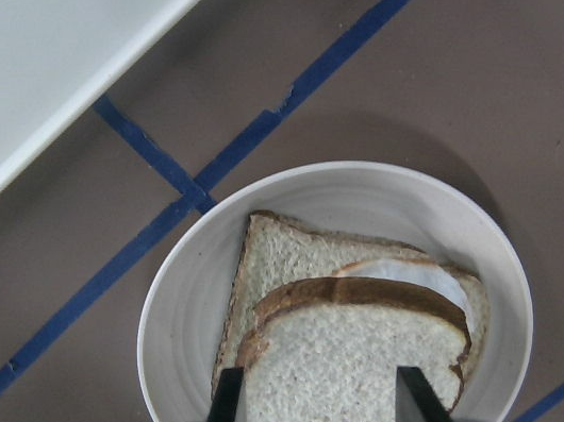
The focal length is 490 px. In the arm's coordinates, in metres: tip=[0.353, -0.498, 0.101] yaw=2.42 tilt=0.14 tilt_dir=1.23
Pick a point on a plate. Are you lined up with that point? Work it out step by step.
Plate: pixel (367, 198)
Where the gripper would land: (299, 299)
Error right in the picture ≈ 0.036 m
Error up in the picture ≈ 0.045 m
Picture right, in the arm's axes = (cos(yaw), sin(yaw)) = (cos(2.42), sin(2.42)) = (-0.751, 0.661)
Picture up, in the arm's axes = (-sin(yaw), cos(yaw)) = (-0.661, -0.751)
Move = error right × picture right + error up × picture up = 0.036 × (-0.751, 0.661) + 0.045 × (-0.661, -0.751) = (-0.057, -0.010) m
Goal = tip + move = (0.353, -0.498) + (-0.057, -0.010) = (0.296, -0.508) m
Distance to move = √((-0.057)² + (-0.010)²) = 0.058 m
Lined up (within 0.02 m)? 0.058 ≥ 0.02, so no
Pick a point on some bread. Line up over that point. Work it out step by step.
Bread: pixel (327, 343)
Where the gripper would land: (299, 299)
Error right in the picture ≈ 0.013 m
Error up in the picture ≈ -0.024 m
Picture right, in the arm's axes = (cos(yaw), sin(yaw)) = (cos(2.42), sin(2.42)) = (-0.751, 0.661)
Picture up, in the arm's axes = (-sin(yaw), cos(yaw)) = (-0.661, -0.751)
Move = error right × picture right + error up × picture up = 0.013 × (-0.751, 0.661) + (-0.024) × (-0.661, -0.751) = (0.006, 0.027) m
Goal = tip + move = (0.353, -0.498) + (0.006, 0.027) = (0.359, -0.471) m
Distance to move = √(0.006² + 0.027²) = 0.028 m
Lined up already (within 0.02 m)? 0.028 ≥ 0.02, so no
